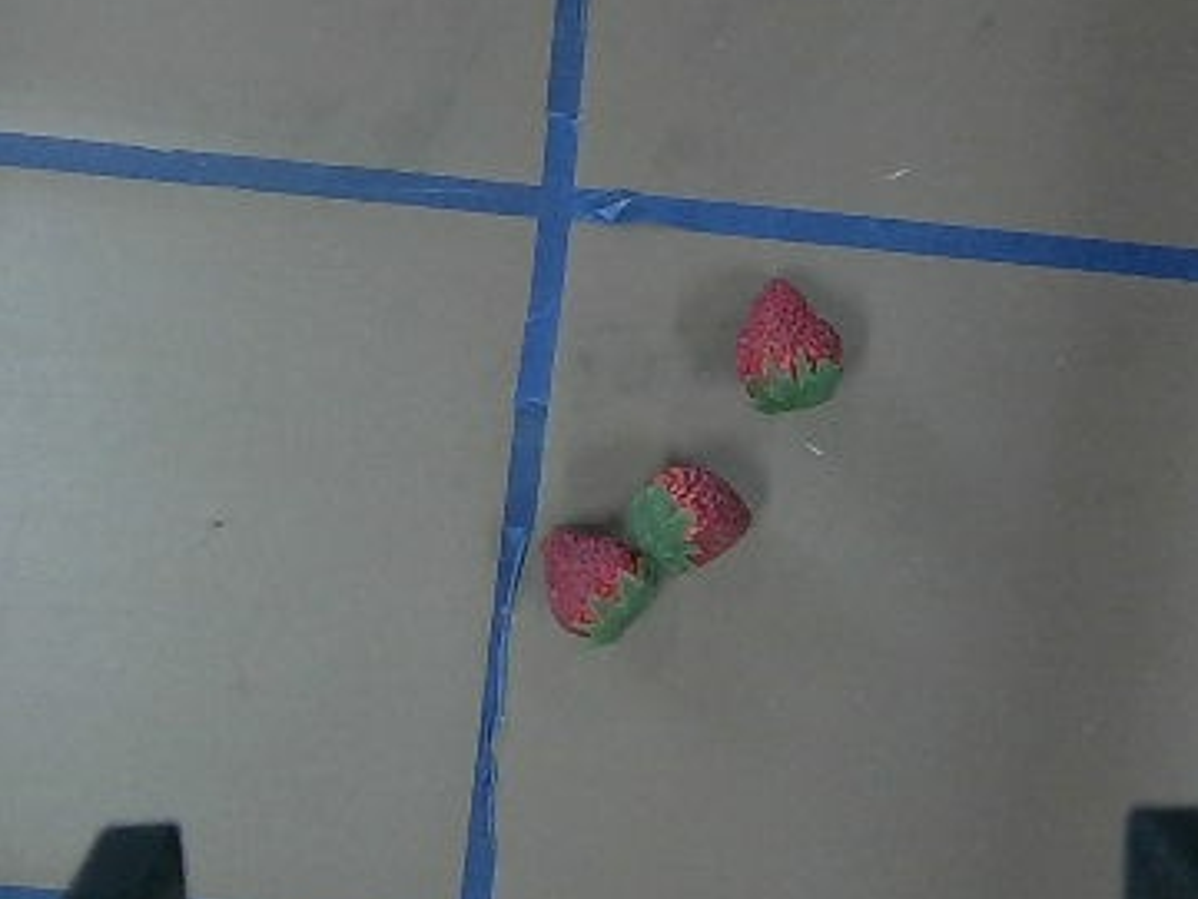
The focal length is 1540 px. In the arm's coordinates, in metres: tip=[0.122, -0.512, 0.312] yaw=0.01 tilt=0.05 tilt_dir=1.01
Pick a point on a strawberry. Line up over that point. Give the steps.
Strawberry: pixel (784, 343)
Where the gripper would land: (551, 425)
Offset right in the image ~ 0.067 m
Offset up in the image ~ 0.025 m
Image right, in the arm's axes = (cos(yaw), sin(yaw)) = (cos(0.01), sin(0.01)) = (1.000, 0.010)
Image up, in the arm's axes = (-sin(yaw), cos(yaw)) = (-0.010, 1.000)
Move = offset right * image right + offset up * image up = 0.067 * (1.000, 0.010) + 0.025 * (-0.010, 1.000) = (0.067, 0.026) m
Target = tip + move = (0.122, -0.512) + (0.067, 0.026) = (0.189, -0.486) m
Length of the move = sqrt(0.067**2 + 0.026**2) = 0.072 m
Lined up before the move (within 0.02 m)? 0.072 >= 0.02, so no
